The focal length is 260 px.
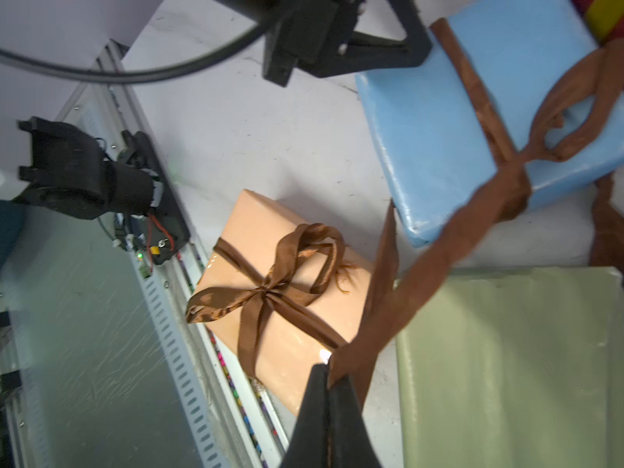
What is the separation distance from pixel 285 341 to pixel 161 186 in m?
0.300

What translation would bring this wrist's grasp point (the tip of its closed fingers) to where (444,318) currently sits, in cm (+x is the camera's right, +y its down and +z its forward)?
(8.5, 0.5, 8.0)

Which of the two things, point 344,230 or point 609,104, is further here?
point 344,230

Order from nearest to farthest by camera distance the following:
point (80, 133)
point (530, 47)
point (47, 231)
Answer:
point (530, 47), point (80, 133), point (47, 231)

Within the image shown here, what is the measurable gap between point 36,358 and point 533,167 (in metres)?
0.789

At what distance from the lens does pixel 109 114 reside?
484mm

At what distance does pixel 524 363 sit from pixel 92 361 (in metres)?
0.581

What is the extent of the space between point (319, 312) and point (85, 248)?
48.2 cm

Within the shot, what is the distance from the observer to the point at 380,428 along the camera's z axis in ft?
0.829

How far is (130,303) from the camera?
0.420 metres

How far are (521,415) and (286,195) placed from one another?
26.6cm

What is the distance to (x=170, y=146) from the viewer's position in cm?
40.9

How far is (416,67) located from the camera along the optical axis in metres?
0.180

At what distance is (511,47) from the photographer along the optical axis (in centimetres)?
15.6

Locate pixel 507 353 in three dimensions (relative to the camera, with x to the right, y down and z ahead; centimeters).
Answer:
(12.2, 6.9, 15.8)

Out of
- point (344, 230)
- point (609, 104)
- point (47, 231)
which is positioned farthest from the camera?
point (47, 231)

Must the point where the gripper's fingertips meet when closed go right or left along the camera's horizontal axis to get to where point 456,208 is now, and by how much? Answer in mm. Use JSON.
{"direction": "right", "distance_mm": 86}

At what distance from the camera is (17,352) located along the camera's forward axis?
1.820ft

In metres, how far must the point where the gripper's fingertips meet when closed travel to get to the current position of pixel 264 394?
0.255

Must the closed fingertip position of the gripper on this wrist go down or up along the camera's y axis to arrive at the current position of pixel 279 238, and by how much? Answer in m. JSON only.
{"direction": "up", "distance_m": 0.045}

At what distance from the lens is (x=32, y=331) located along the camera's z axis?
21.15 inches

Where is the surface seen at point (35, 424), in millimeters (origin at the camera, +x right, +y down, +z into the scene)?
(-498, 322, 509)

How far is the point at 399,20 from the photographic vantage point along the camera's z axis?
14.8cm

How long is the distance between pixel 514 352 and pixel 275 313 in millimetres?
172

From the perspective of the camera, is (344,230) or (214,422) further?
(214,422)

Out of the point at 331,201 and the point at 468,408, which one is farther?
the point at 331,201

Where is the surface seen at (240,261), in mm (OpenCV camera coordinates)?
(-67, 24, 250)
